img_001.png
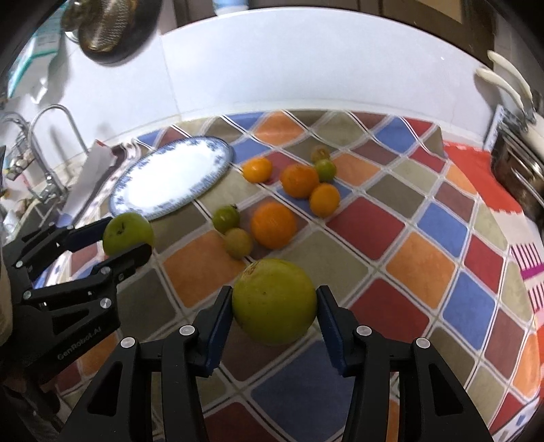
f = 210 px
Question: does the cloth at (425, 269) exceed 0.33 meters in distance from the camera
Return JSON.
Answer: {"estimate": false}

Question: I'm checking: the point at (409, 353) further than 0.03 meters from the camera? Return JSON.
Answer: {"estimate": true}

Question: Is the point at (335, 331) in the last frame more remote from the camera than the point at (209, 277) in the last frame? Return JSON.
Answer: {"estimate": false}

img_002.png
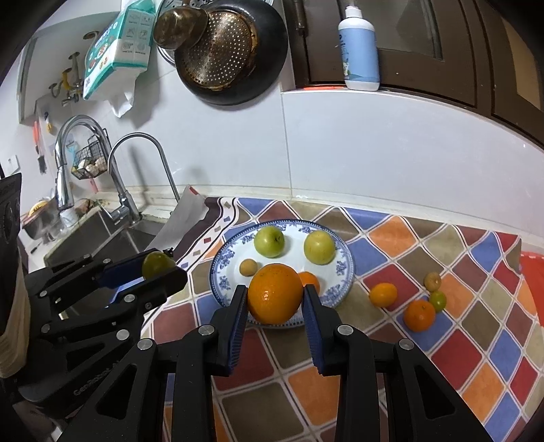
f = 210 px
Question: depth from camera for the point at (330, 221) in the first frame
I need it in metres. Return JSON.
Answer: {"estimate_m": 0.214}

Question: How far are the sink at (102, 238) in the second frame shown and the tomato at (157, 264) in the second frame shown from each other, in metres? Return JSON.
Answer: {"estimate_m": 0.621}

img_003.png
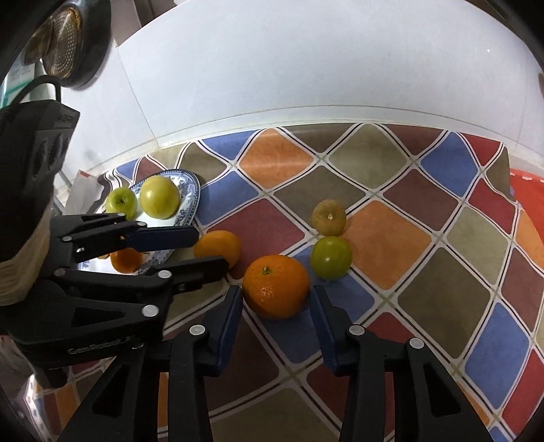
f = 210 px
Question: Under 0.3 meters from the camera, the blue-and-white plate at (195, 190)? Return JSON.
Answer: {"estimate": true}

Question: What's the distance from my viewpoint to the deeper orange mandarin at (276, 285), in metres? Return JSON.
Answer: {"estimate_m": 0.111}

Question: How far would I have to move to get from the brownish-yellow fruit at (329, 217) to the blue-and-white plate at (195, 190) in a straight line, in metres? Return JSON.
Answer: {"estimate_m": 0.156}

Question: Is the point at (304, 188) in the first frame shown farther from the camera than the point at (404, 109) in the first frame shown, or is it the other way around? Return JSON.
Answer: {"estimate": "point at (404, 109) in the first frame shown"}

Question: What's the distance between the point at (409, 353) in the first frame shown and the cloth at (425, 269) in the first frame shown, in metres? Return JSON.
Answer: {"estimate_m": 0.144}

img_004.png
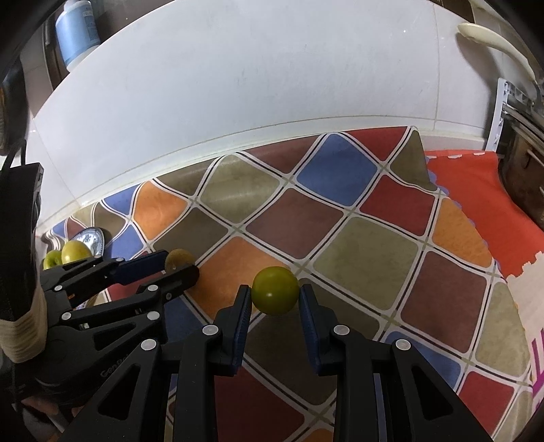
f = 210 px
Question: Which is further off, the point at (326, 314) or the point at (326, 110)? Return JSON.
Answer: {"estimate": "point at (326, 110)"}

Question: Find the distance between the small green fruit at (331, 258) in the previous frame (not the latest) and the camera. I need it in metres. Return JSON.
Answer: {"estimate_m": 0.129}

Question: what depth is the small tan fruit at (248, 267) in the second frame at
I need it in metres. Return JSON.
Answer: {"estimate_m": 0.305}

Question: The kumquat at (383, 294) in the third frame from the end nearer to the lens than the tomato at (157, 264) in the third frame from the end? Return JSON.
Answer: {"estimate": false}

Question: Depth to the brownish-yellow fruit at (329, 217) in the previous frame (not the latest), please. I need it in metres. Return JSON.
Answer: {"estimate_m": 0.149}

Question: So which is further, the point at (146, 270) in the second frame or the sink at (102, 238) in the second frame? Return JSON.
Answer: {"estimate": "sink at (102, 238) in the second frame"}

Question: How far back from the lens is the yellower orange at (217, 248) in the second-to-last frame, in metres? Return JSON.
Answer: {"estimate_m": 0.146}

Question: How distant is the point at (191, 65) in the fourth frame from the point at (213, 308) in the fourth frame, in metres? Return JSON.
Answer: {"estimate_m": 0.231}

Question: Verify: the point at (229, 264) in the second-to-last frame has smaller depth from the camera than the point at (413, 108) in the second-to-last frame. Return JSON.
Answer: {"estimate": true}

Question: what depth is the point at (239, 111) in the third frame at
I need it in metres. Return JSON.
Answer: {"estimate_m": 0.234}

